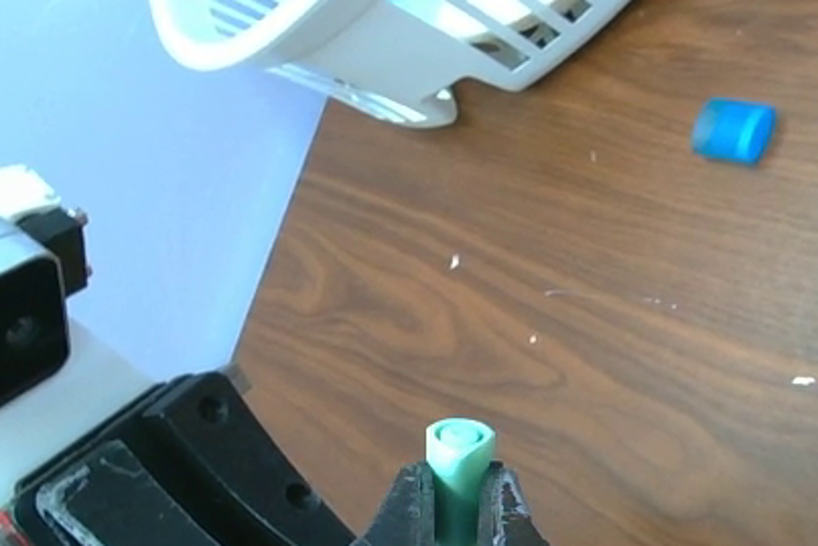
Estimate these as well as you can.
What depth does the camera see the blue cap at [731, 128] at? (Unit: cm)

Roughly 35.4 cm.

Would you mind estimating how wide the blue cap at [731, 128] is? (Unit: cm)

Probably around 3.3 cm.

